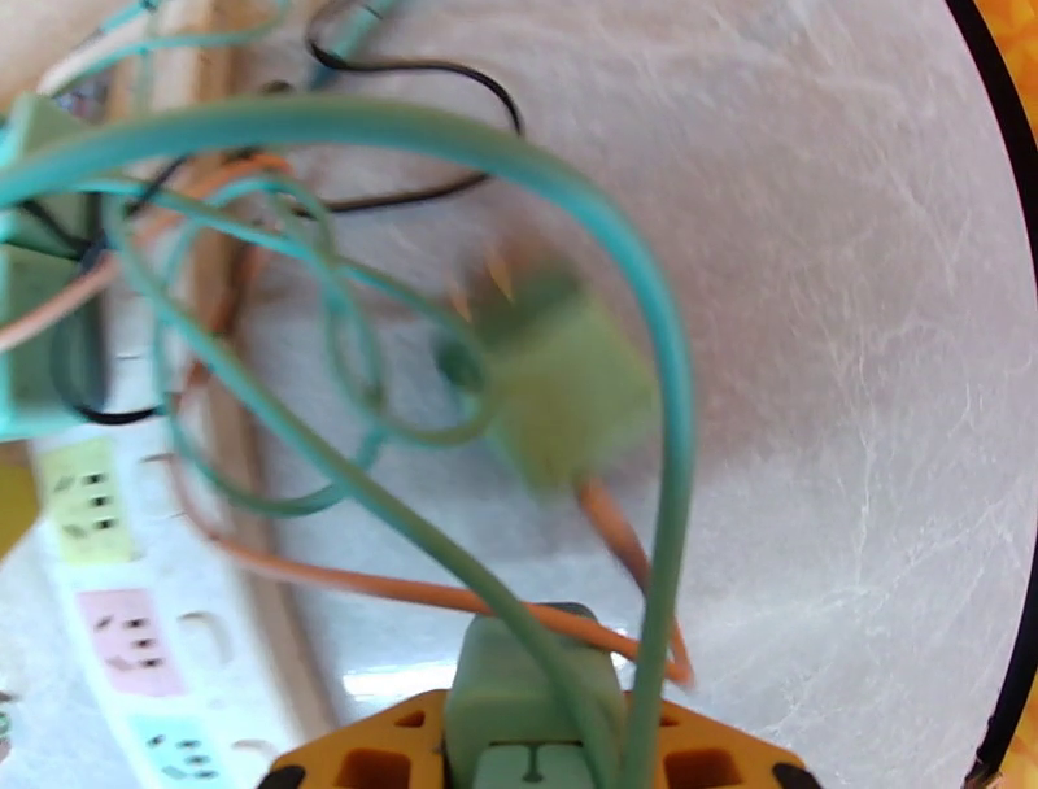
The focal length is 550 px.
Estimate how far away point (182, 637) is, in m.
0.114
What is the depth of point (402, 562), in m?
0.150
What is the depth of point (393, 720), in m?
0.074
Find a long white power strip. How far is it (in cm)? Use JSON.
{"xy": [192, 648], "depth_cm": 11.5}
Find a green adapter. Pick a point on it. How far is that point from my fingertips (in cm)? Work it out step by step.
Where the fingertips would meet: at (546, 696), depth ~ 9.0 cm
Green adapter: at (578, 387), depth ~ 13.3 cm
Forward = object depth - fingertip depth = 13.3 - 9.0 = 4.3 cm
Right of the fingertips ~ 0.8 cm
Down from the fingertips ~ -5.8 cm
Distance = sqrt(forward**2 + right**2 + down**2) = sqrt(4.3**2 + 0.8**2 + (-5.8)**2) = 7.3 cm
